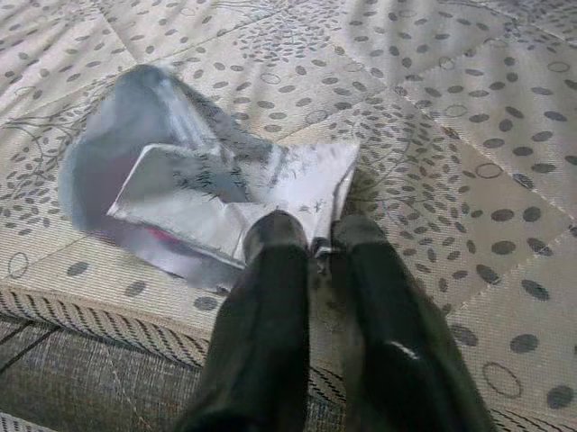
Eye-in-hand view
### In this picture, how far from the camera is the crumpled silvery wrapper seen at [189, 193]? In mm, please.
119 mm.

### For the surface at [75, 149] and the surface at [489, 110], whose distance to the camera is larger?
The surface at [489, 110].

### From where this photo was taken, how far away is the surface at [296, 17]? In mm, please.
225 mm.

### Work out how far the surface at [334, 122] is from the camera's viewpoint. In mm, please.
169 mm.

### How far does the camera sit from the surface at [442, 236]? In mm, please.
131 mm.

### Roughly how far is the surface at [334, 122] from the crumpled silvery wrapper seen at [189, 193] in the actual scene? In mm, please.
81 mm.

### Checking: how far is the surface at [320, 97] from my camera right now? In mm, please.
180 mm.

